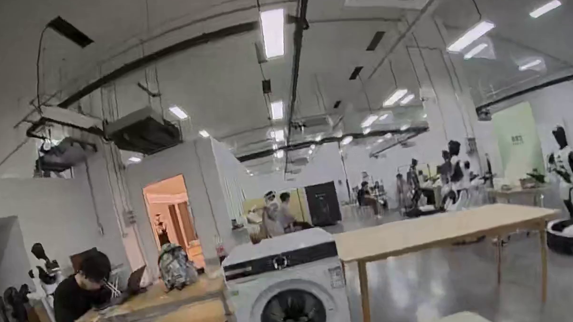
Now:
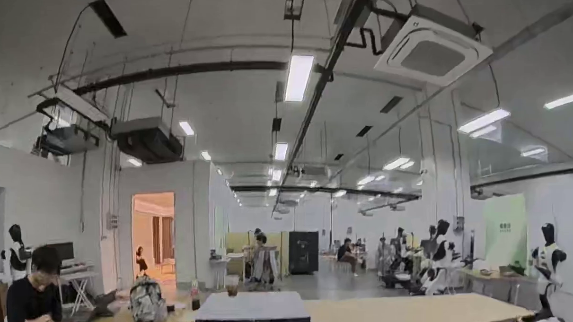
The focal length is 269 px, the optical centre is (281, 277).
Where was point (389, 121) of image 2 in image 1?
[377, 58]
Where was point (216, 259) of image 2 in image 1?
[238, 228]
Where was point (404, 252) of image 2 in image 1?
[422, 183]
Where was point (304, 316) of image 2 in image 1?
[328, 240]
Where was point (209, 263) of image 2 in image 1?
[232, 233]
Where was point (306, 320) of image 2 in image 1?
[331, 245]
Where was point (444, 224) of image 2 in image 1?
[454, 144]
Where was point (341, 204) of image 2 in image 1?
[351, 151]
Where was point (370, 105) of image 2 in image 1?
[354, 46]
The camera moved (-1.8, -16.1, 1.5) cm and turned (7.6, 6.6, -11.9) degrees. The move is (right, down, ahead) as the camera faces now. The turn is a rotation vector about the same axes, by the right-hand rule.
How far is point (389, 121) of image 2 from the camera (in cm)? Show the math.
Same point in image 1: (377, 58)
Lens distortion: too large to triangulate
Depth by eye: about 718.8 cm
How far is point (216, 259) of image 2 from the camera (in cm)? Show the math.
Same point in image 1: (238, 228)
Lens distortion: small
With the camera's turn undone = (238, 228) rotated by (-7.6, -6.6, 11.9) degrees = (214, 252)
Parallax in y = 252 - 259 = -7 px, too small to triangulate
Depth by eye: about 595.7 cm
